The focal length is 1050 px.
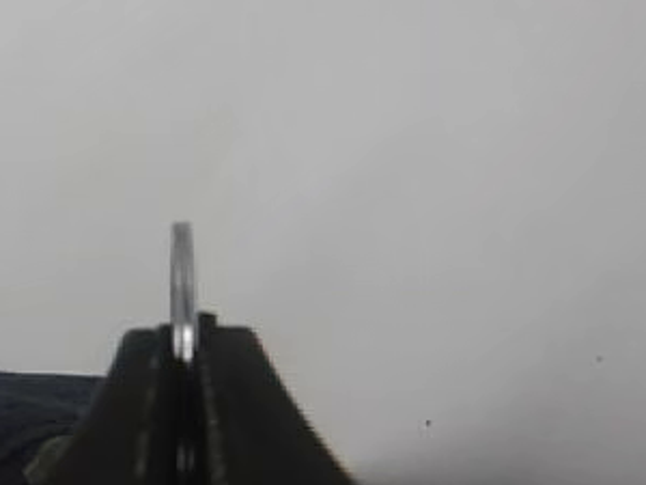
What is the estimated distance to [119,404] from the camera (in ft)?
0.315

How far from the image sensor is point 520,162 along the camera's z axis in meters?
0.369

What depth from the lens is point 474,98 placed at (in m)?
0.397

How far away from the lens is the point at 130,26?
1.846 feet

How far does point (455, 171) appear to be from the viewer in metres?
0.382

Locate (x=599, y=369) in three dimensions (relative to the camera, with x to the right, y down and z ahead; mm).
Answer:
(76, 35, 311)

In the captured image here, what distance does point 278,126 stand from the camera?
44.8 centimetres

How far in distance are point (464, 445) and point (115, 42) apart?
1.097 ft

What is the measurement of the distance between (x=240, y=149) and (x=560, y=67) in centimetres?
13.9

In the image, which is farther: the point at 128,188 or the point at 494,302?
the point at 128,188

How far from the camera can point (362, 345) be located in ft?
1.172

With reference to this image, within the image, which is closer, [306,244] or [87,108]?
[306,244]

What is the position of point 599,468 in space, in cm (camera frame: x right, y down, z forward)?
(7.2, 5.9, 29.4)

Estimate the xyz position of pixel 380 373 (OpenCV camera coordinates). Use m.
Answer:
(0.018, 0.042, 0.348)

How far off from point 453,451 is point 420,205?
0.314 ft

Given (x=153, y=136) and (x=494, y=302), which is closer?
(x=494, y=302)

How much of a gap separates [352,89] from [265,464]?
35.8 centimetres

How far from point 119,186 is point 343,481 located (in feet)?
1.344

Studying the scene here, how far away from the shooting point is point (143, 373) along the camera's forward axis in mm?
101

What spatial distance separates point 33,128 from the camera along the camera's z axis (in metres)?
0.556

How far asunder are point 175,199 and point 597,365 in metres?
0.207
